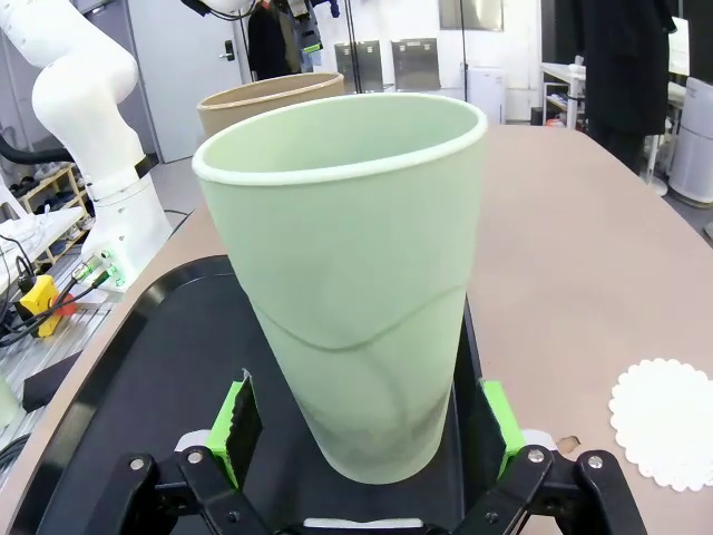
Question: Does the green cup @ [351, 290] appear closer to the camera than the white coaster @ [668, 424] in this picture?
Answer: Yes

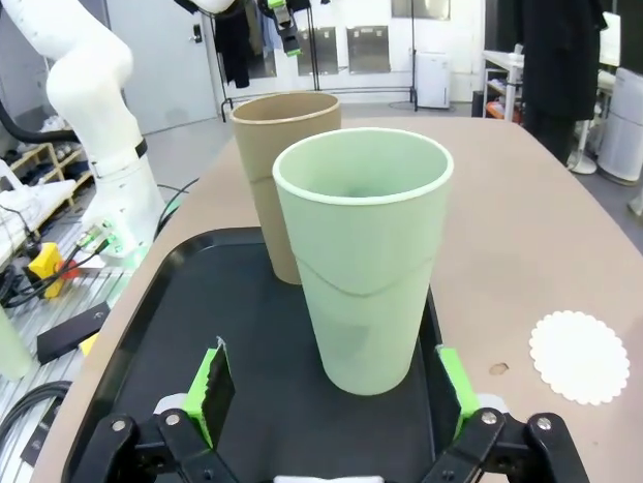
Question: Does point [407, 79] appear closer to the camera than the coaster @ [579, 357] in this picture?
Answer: No

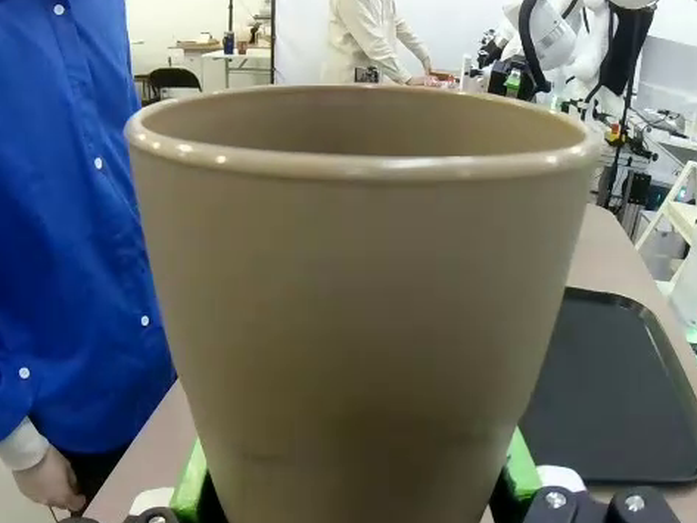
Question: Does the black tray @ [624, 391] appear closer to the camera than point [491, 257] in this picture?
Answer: No

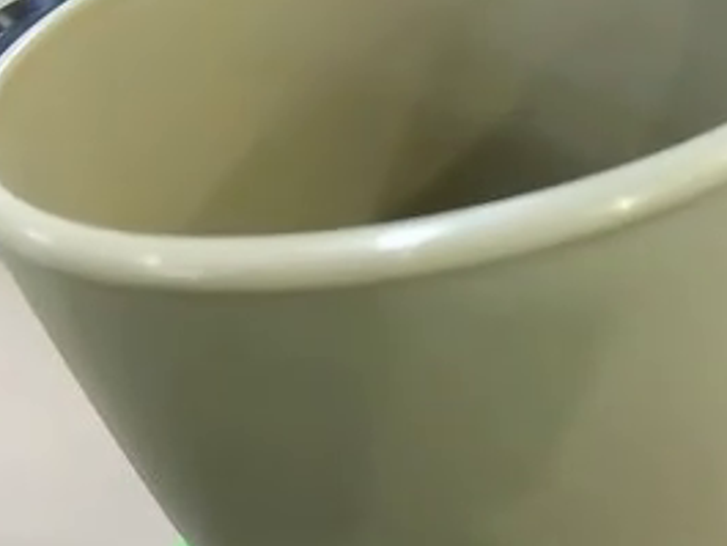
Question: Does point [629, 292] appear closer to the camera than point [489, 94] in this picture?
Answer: Yes

